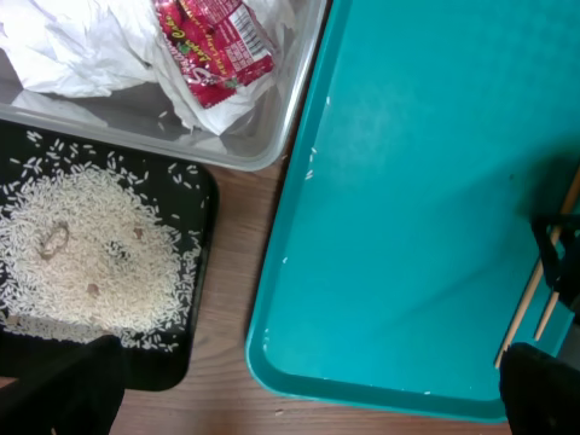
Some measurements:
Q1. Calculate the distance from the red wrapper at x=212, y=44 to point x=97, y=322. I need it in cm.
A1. 24.0

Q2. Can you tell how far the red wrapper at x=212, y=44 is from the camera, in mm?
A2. 262

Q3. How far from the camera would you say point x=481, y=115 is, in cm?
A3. 32.1

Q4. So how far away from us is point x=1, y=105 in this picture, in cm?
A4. 20.5

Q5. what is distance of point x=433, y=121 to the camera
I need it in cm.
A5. 31.9

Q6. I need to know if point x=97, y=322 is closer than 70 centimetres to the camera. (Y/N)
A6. Y.

